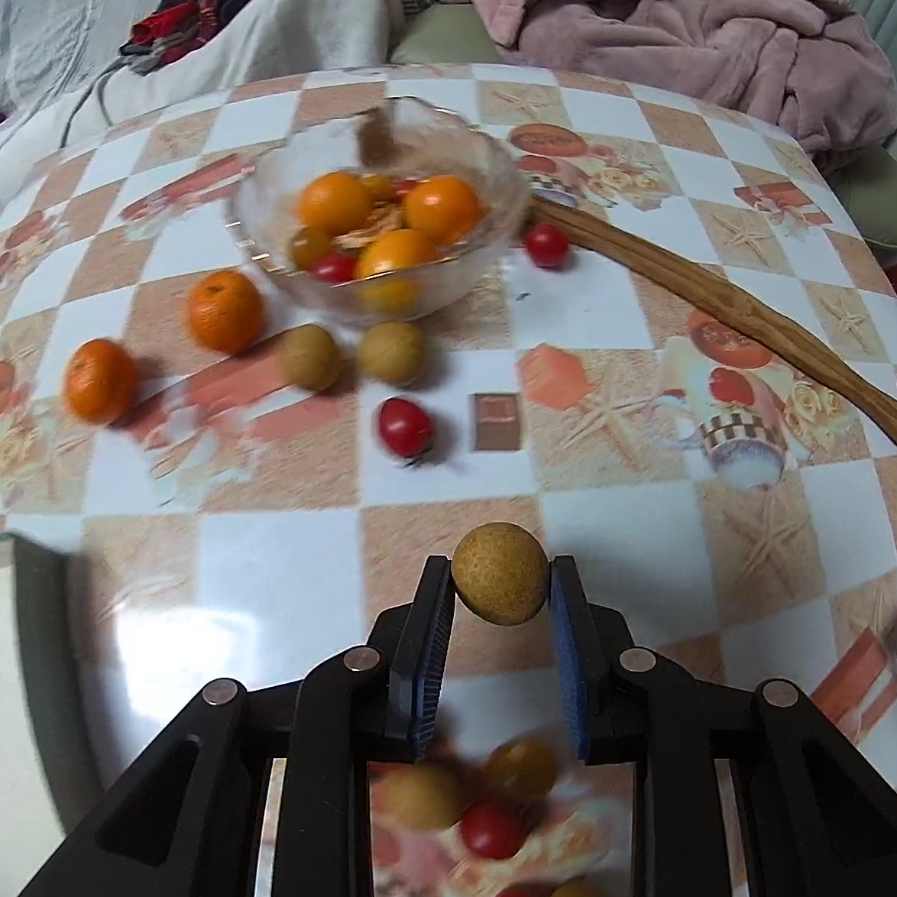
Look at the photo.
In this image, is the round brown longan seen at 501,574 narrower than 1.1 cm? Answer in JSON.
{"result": false}
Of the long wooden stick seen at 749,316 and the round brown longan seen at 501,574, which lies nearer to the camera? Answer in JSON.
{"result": "round brown longan"}
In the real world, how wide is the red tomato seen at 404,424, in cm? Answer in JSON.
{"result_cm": 2.3}
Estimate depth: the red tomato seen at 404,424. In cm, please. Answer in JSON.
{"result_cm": 15.8}
